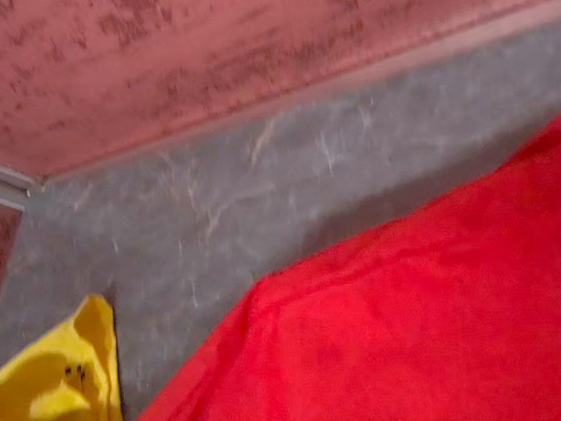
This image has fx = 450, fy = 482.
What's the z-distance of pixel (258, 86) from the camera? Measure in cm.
Around 40.6 centimeters.
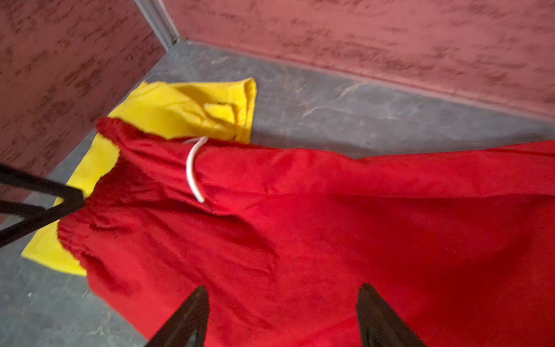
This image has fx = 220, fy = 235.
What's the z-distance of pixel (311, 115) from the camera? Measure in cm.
Around 34.9 centimeters.
